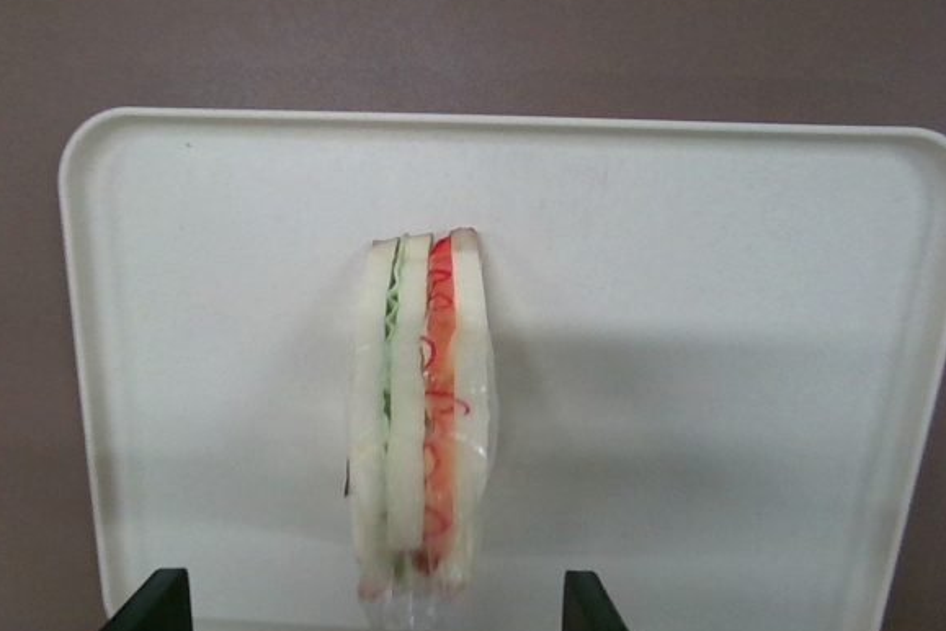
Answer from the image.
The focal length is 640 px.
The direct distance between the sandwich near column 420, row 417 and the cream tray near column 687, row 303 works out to 14 centimeters.
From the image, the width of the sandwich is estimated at 5 centimeters.
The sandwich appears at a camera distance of 21 centimeters.
